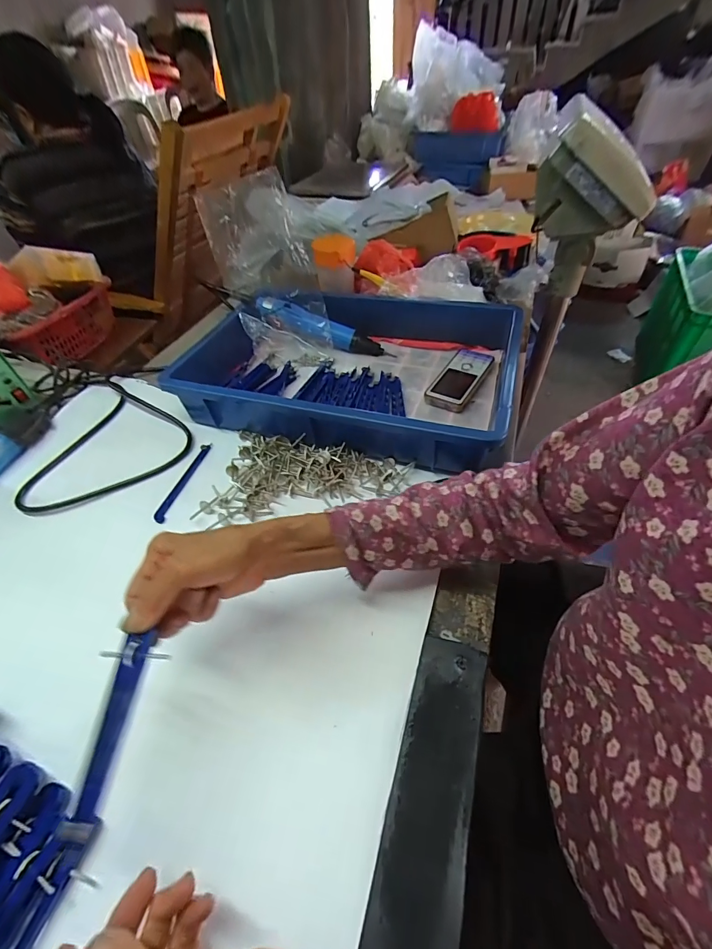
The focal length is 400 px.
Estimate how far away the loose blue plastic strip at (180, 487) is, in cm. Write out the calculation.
Opposite edges: (206, 444), (156, 522)
True size ≈ 11.3 cm
Size in pixels = √((206 - 156)² + (522 - 444)²) = 93 px
Distance from the camera = focal length · true size / size in pixels = 400 · 11.3 / 93 = 48.6 cm
